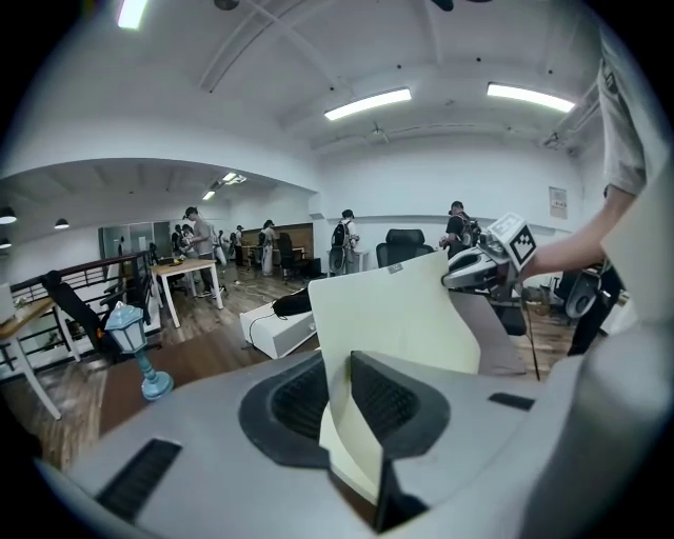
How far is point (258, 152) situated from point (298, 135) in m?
1.119

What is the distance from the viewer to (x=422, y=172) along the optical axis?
95.58 inches

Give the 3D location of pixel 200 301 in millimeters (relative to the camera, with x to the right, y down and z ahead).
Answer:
(-2368, 522, 2194)

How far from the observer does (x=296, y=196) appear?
381.6 centimetres

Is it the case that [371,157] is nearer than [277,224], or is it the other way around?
[371,157]

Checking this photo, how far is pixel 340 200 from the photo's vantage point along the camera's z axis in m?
3.332

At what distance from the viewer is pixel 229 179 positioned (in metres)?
3.413

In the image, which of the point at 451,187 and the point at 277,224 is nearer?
the point at 451,187

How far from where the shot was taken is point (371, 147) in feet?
9.105

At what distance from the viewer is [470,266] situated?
9.64 inches

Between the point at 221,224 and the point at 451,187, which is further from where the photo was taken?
the point at 221,224

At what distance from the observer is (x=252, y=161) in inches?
82.33

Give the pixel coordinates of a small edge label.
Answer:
(395,271)

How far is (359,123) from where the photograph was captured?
2.317 m

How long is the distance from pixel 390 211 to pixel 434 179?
39.70 inches

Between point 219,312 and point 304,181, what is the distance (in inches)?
115.06

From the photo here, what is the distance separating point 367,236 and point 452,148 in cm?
237.9

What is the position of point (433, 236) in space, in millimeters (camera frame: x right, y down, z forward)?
(1721, -638, 2612)
